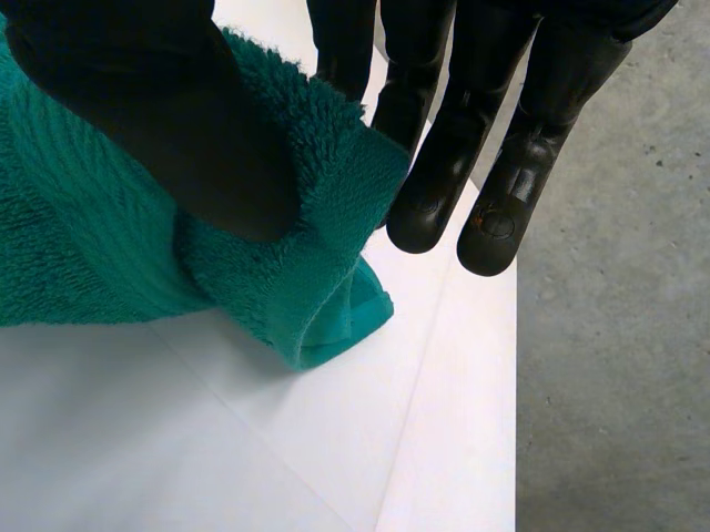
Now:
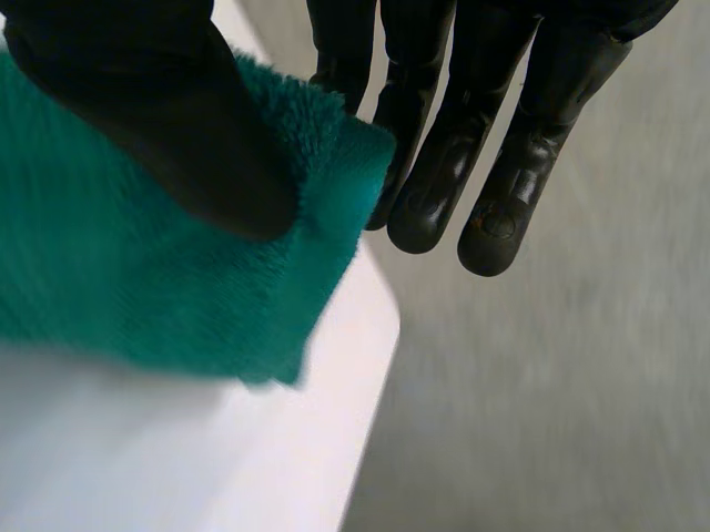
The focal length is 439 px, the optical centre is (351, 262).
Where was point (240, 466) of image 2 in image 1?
[418, 382]
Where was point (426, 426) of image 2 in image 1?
[552, 358]
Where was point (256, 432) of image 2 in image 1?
[424, 350]
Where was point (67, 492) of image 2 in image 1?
[280, 400]
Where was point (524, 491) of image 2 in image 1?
[674, 416]
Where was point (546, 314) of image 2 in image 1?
[685, 212]
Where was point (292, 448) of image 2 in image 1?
[457, 367]
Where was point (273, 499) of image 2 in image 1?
[454, 417]
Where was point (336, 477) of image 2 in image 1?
[501, 398]
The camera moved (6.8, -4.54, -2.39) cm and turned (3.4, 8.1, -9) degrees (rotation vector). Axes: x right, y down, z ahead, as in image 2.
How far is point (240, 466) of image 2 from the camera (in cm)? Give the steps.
Match in image 1: (418, 382)
Lens distortion: small
Corrected for the turn = (418, 382) rotated by (-3.4, -8.1, 9) degrees = (335, 414)
Shift in x = 335 - 240 = 95 px
Pixels from centre = 335 - 351 = -16 px
Depth = (focal length * move right - pixels from centre * move ahead) / shift = (439 * 6.8 - (-16) * (-2.39)) / 95 = (2985.2 - 38.24) / 95 = 2946.96 / 95 = 31.0 cm
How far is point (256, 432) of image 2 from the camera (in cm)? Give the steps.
Match in image 1: (424, 350)
Lens distortion: small
Corrected for the turn = (424, 350) rotated by (-3.4, -8.1, 9) degrees = (345, 382)
Shift in x = 345 - 256 = 89 px
Pixels from centre = 345 - 351 = -6 px
Depth = (focal length * move right - pixels from centre * move ahead) / shift = (439 * 6.8 - (-6) * (-2.39)) / 89 = (2985.2 - 14.34) / 89 = 2970.86 / 89 = 33.4 cm
